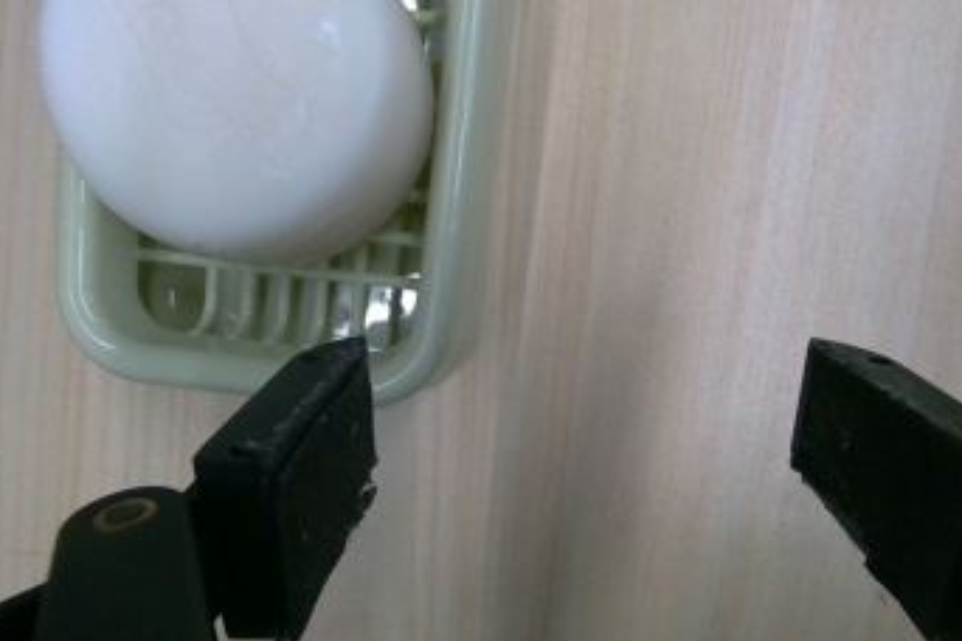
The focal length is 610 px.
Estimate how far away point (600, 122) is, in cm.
15.0
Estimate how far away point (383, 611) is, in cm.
16.3
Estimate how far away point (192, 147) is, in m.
0.102
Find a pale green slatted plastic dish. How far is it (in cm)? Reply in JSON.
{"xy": [187, 319], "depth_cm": 14.3}
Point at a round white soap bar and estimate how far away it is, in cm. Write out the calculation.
Location: (240, 105)
Opposite edges: (57, 130), (428, 130)
Span in the image = 428 − 57 = 371 px
True span ≈ 6.4 cm
Distance = focal length × true span / span in the image = 610 × 6.4 / 371 = 10.5 cm
